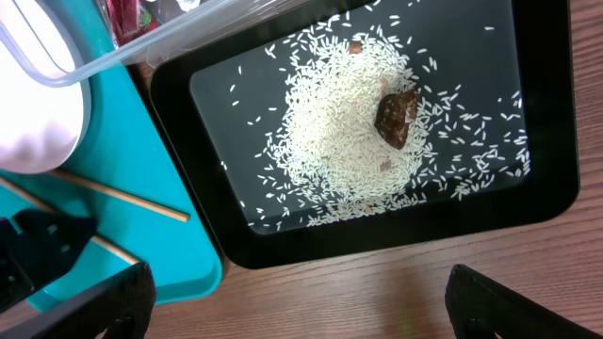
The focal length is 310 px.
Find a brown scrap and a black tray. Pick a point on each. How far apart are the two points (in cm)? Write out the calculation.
Brown scrap: at (399, 104), depth ≈ 21.7 cm
Black tray: at (526, 202), depth ≈ 23.5 cm
Difference across the image ≈ 12.7 cm
Depth difference = 23.5 - 21.7 = 1.8 cm
Distance = sqrt(difference across the image^2 + depth difference^2) = sqrt(12.7^2 + 1.8^2) = 12.8 cm
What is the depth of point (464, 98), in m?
0.226
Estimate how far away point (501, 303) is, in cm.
7.0
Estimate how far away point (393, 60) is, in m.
0.225
